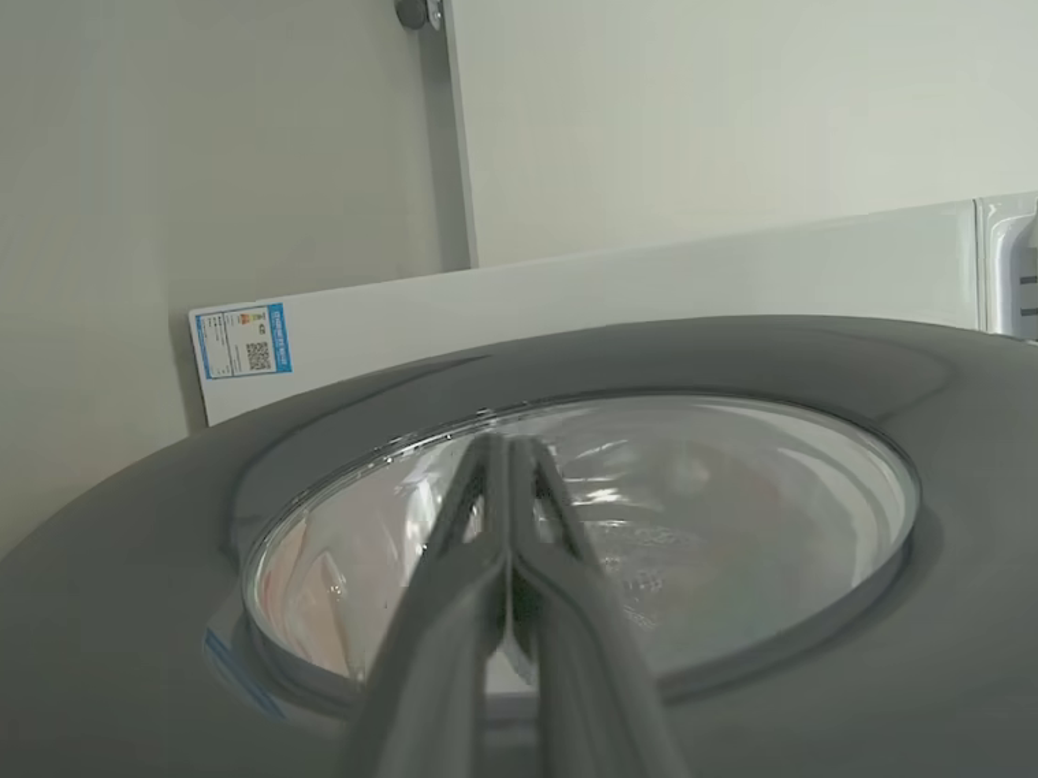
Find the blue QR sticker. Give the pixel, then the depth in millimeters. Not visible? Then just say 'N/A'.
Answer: (241, 341), 624 mm
